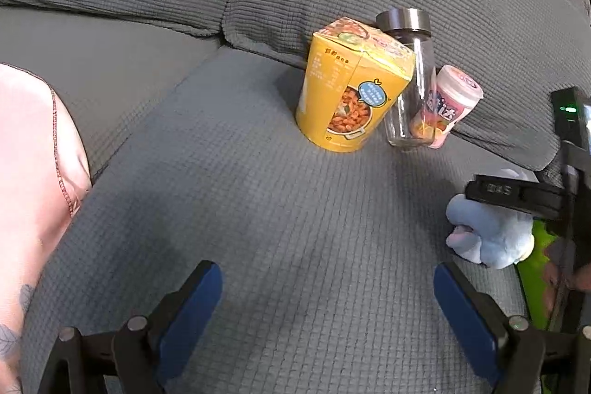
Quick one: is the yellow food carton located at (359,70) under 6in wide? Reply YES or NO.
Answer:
YES.
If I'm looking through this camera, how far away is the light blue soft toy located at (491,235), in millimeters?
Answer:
224mm.
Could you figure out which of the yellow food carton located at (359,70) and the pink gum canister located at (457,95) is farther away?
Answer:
The pink gum canister.
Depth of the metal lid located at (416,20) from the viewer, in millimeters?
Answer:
278mm.
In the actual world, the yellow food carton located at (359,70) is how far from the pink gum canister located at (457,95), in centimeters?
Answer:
16.3cm.
